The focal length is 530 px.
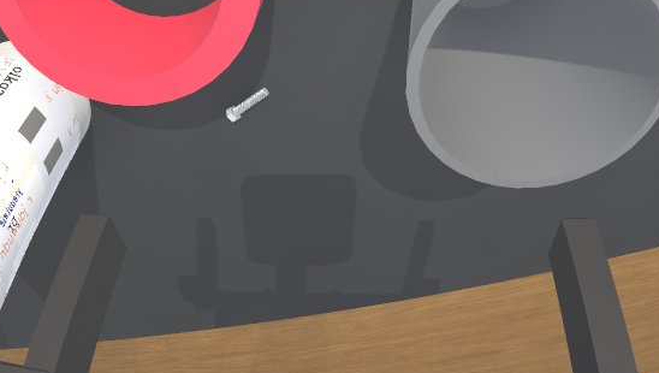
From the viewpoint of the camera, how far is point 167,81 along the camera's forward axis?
0.577ft

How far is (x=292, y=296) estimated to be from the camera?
348mm

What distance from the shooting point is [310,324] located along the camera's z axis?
5.652 feet

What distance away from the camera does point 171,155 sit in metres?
0.265

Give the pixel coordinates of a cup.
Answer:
[533, 48]

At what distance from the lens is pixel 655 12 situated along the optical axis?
10.5cm

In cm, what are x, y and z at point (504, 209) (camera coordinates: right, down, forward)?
(9.7, 1.3, 28.3)

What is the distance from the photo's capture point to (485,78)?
0.169 metres

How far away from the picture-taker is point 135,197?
28.8 centimetres

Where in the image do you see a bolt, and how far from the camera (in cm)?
(245,105), 23.6 cm

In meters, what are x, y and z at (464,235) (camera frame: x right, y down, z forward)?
(0.078, 0.028, 0.299)

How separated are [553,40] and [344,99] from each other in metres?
0.100

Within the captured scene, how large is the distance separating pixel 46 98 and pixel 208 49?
0.309 ft

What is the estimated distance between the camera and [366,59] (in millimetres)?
222
